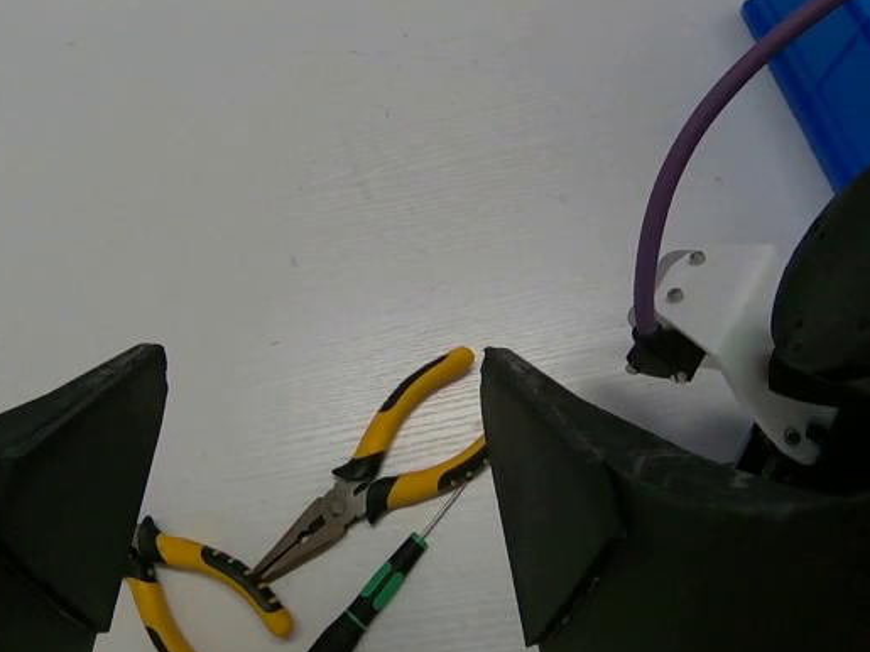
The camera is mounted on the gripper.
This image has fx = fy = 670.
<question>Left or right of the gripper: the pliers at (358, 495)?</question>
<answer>right</answer>
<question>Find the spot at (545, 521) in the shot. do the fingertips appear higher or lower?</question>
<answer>higher</answer>
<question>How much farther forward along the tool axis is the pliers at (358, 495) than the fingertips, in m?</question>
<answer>0.051</answer>
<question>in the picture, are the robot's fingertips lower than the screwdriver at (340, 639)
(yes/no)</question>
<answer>no</answer>
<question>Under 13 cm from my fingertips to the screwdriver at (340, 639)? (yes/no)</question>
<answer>no</answer>
